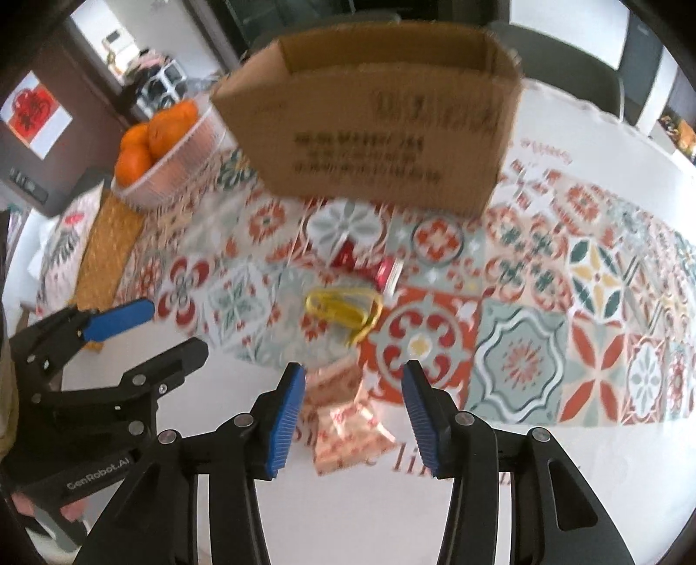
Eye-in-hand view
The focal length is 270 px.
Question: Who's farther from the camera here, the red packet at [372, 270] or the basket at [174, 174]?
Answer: the basket

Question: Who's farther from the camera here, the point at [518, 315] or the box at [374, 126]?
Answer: the point at [518, 315]

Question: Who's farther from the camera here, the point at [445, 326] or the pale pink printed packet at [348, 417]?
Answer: the point at [445, 326]

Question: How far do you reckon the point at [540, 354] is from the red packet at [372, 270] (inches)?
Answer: 6.6 in

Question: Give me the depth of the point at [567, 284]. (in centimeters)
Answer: 19.8 cm

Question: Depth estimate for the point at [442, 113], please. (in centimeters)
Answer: 13.5 cm

